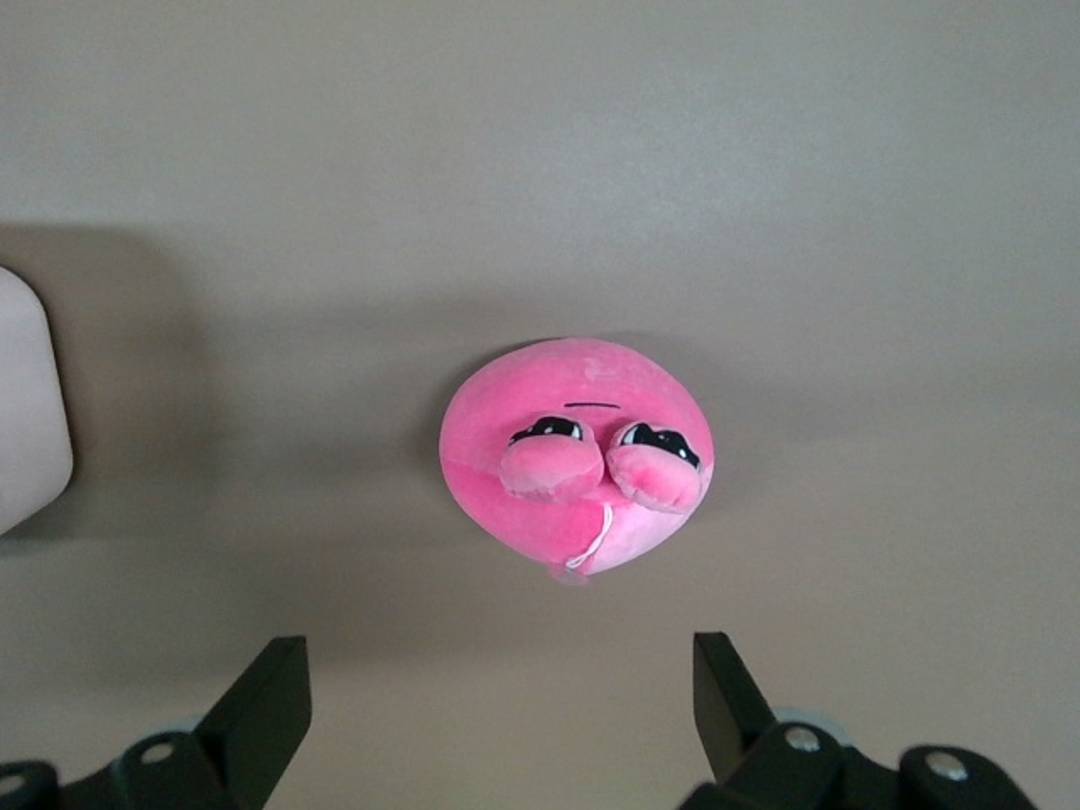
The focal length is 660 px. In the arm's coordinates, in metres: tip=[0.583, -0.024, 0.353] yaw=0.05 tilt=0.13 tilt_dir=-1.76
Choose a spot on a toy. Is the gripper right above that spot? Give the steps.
Toy: at (574, 449)
Going straight down, the gripper lands at: (529, 441)
Gap right in the image ~ 0.023 m
Gap up in the image ~ -0.002 m
Image right, in the arm's axes = (cos(yaw), sin(yaw)) = (cos(0.05), sin(0.05)) = (0.999, 0.050)
Image up, in the arm's axes = (-sin(yaw), cos(yaw)) = (-0.050, 0.999)
Move = gap right * image right + gap up * image up = 0.023 * (0.999, 0.050) + (-0.002) * (-0.050, 0.999) = (0.023, -0.001) m
Goal = tip + move = (0.583, -0.024) + (0.023, -0.001) = (0.606, -0.025) m
Distance to move = sqrt(0.023**2 + (-0.001)**2) = 0.023 m
Lined up (within 0.02 m)? 0.023 >= 0.02, so no
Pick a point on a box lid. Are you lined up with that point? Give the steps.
Box lid: at (26, 405)
Going straight down, the gripper lands at: (529, 441)
Gap right in the image ~ -0.352 m
Gap up in the image ~ -0.002 m
Image right, in the arm's axes = (cos(yaw), sin(yaw)) = (cos(0.05), sin(0.05)) = (0.999, 0.050)
Image up, in the arm's axes = (-sin(yaw), cos(yaw)) = (-0.050, 0.999)
Move = gap right * image right + gap up * image up = -0.352 * (0.999, 0.050) + (-0.002) * (-0.050, 0.999) = (-0.352, -0.020) m
Goal = tip + move = (0.583, -0.024) + (-0.352, -0.020) = (0.231, -0.044) m
Distance to move = sqrt((-0.352)**2 + (-0.020)**2) = 0.353 m
Lined up (within 0.02 m)? 0.353 >= 0.02, so no
